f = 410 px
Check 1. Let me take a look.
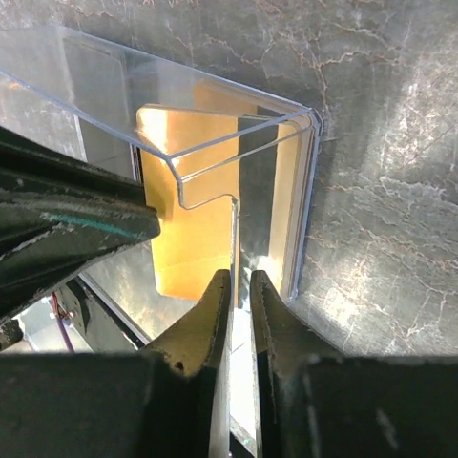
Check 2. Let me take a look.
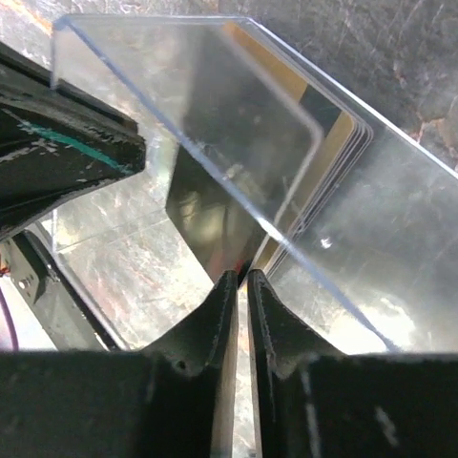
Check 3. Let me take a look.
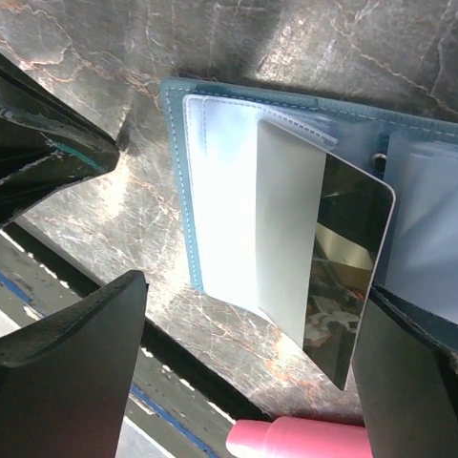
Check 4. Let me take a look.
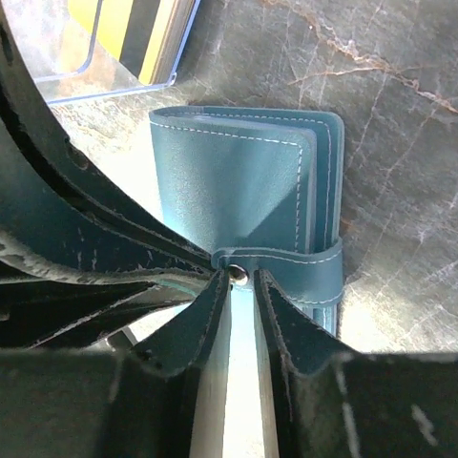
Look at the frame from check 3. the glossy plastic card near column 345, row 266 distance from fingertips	1.7 in
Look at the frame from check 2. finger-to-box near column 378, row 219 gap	2.0 in
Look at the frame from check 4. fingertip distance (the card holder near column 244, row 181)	1.4 in
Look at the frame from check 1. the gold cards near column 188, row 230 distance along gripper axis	0.8 in
